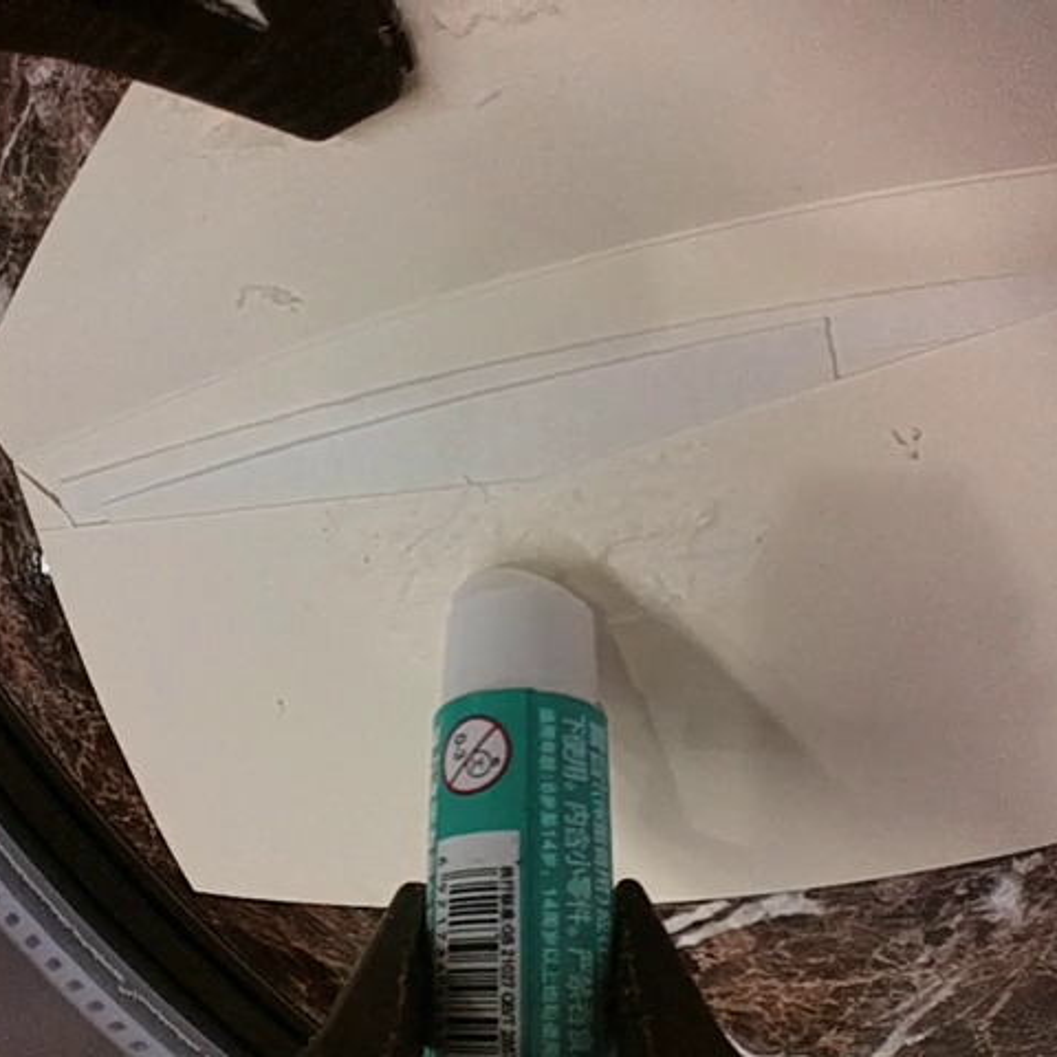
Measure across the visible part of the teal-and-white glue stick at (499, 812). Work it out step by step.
True span ~ 2.1 cm
Endpoints: (432, 812), (608, 812)
Span in pixels = 608 - 432 = 176 px
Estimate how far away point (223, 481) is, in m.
0.123
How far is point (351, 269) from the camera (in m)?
0.106
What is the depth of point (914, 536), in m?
0.096
